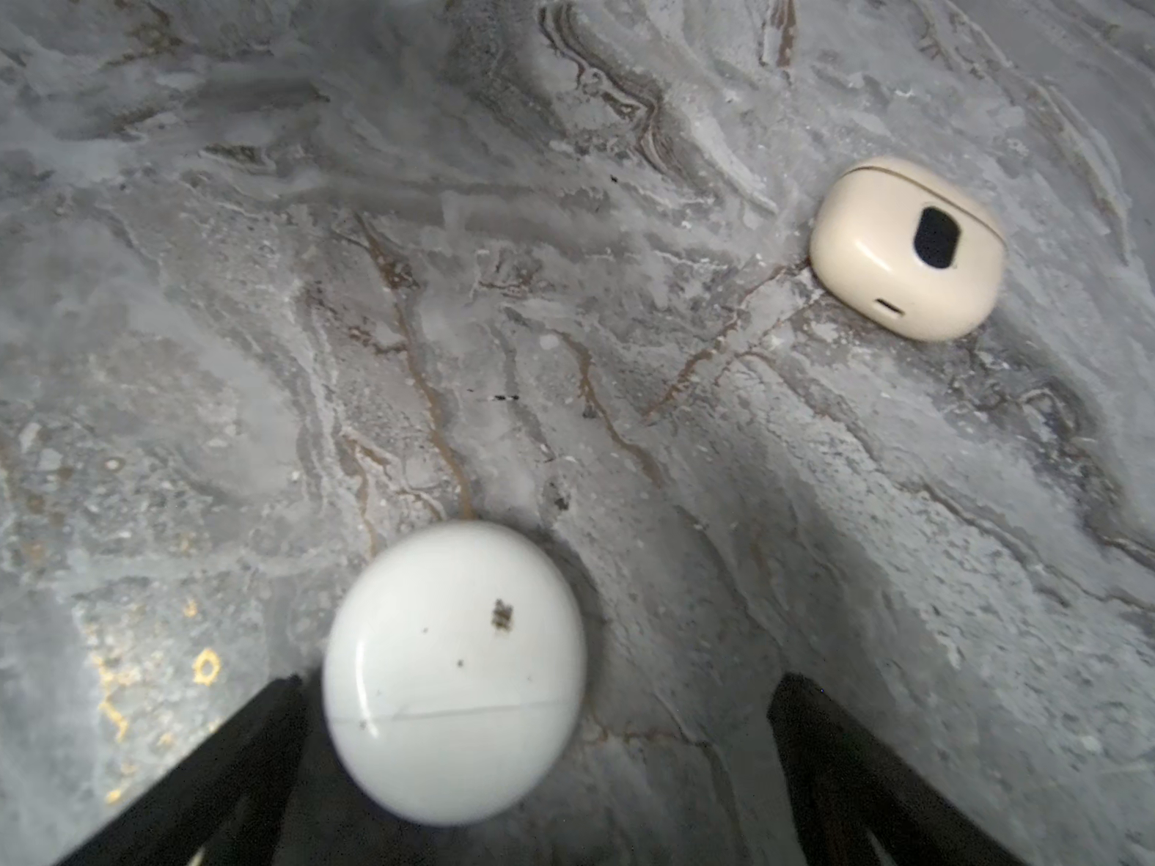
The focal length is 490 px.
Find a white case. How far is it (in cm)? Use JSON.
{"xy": [455, 669], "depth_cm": 8.6}
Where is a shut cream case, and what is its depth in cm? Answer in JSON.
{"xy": [906, 247], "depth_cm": 13.4}
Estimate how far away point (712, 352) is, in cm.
14.0
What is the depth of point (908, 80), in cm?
19.2
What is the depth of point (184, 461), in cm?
10.9
